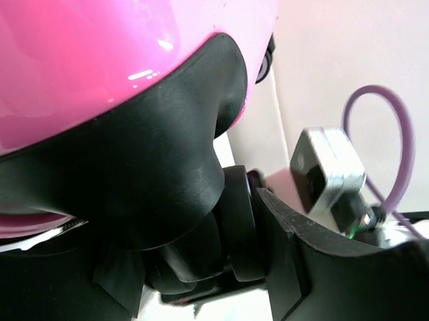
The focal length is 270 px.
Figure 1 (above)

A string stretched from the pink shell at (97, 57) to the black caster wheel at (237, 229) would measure 8.4 cm.
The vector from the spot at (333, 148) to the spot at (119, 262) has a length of 12.2 cm.
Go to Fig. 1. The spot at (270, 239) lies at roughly 10.3 cm from the camera.
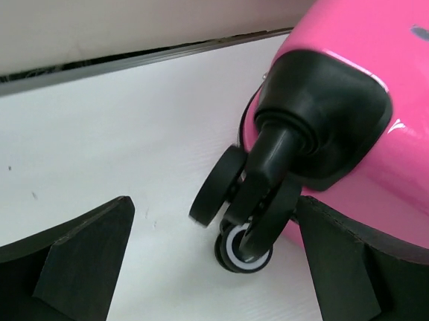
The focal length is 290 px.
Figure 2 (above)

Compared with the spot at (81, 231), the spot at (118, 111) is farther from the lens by 30.8 cm.
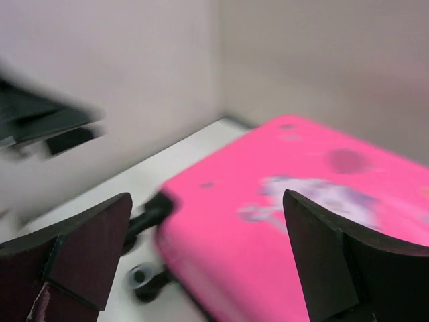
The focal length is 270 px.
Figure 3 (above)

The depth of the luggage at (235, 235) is 34.6 cm.
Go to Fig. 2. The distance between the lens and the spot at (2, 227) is 33.3 cm.
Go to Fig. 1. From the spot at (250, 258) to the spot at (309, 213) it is 6.1 cm.
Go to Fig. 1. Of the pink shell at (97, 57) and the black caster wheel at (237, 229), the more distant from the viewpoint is the black caster wheel.
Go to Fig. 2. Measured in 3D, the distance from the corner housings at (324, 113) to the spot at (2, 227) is 36.1 cm.
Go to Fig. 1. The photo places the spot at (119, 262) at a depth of 9.0 cm.
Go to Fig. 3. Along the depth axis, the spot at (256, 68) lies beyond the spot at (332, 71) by 14.6 cm.
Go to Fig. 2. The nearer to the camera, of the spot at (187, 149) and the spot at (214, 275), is the spot at (214, 275).
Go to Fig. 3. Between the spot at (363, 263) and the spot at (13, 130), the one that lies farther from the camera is the spot at (13, 130).
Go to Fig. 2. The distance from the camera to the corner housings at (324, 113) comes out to 16.2 cm.
